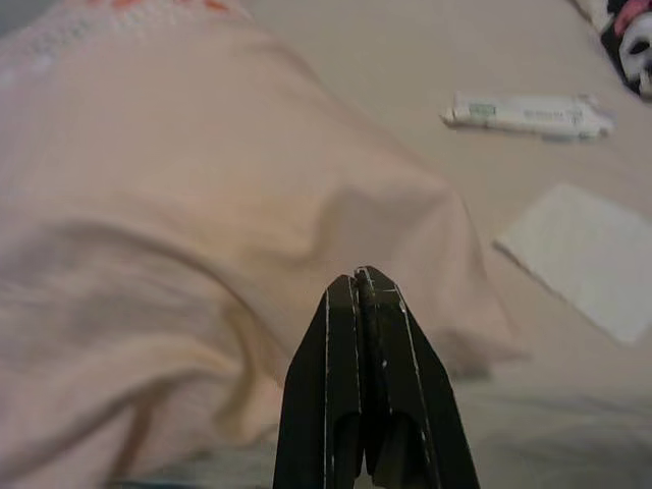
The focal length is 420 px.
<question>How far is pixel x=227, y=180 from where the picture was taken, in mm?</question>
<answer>About 232 millimeters</answer>
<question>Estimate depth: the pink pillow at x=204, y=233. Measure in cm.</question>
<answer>About 22 centimeters</answer>
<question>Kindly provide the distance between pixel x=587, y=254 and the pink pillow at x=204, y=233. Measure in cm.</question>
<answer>About 28 centimeters</answer>
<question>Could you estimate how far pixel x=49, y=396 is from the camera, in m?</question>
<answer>About 0.24 meters</answer>
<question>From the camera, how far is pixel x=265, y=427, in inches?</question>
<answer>About 11 inches</answer>
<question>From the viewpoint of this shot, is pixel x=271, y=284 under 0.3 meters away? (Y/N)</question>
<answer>Y</answer>
